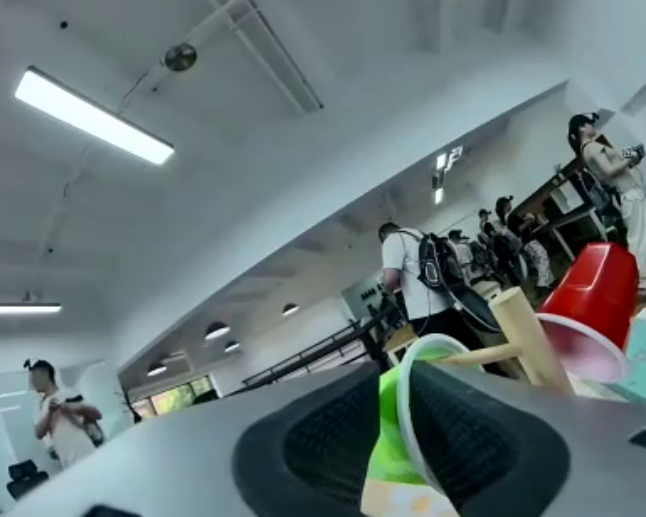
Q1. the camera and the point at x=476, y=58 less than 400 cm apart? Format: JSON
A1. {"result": true}

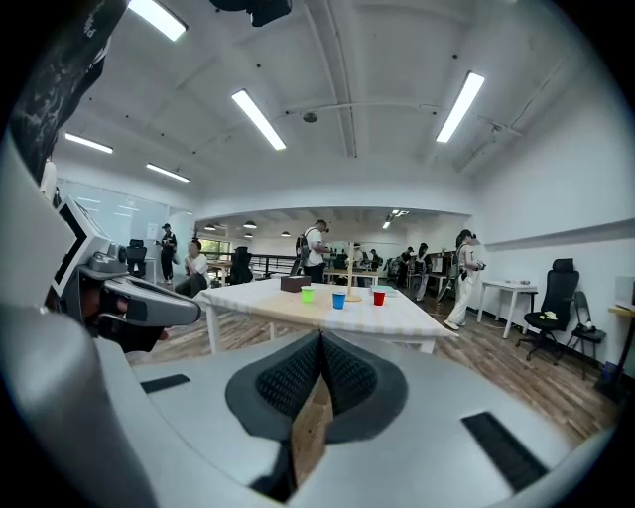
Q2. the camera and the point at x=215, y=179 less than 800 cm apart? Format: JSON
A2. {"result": true}

